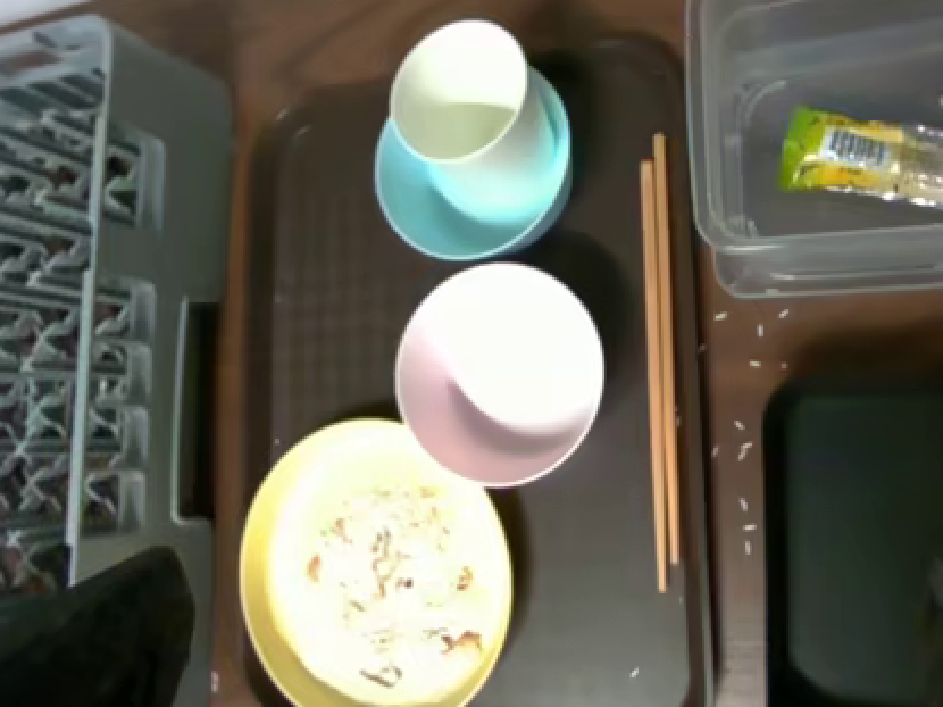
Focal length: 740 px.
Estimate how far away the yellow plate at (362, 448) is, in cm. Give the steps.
True size ≈ 18.5 cm
Edge pixels: (256, 492), (488, 676)
Size in the image = √((488 - 256)² + (676 - 492)²) = 296 px
Distance = focal length × true size / size in the image = 740 × 18.5 / 296 = 46.2 cm
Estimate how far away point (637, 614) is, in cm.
40.4
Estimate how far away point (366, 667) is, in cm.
44.6
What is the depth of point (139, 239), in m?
0.460
